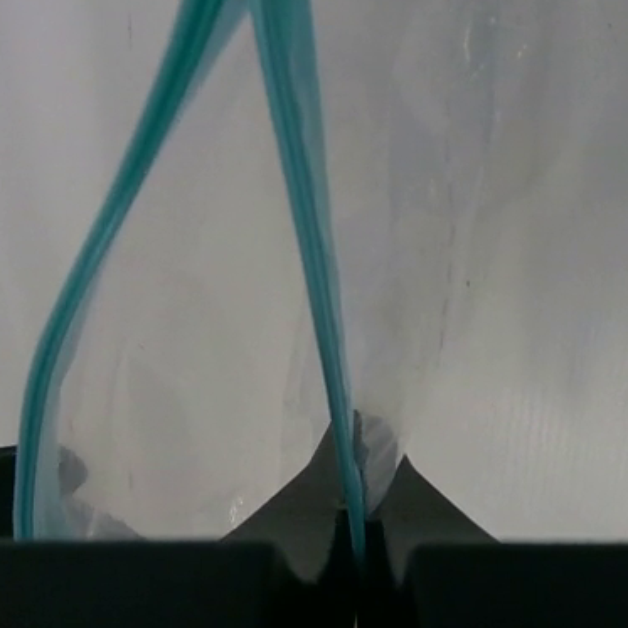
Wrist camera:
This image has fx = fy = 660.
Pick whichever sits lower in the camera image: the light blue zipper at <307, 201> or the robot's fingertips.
the robot's fingertips
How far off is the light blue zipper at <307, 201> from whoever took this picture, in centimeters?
28.7
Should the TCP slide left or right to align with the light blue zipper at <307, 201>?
left
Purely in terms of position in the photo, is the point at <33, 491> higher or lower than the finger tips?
lower
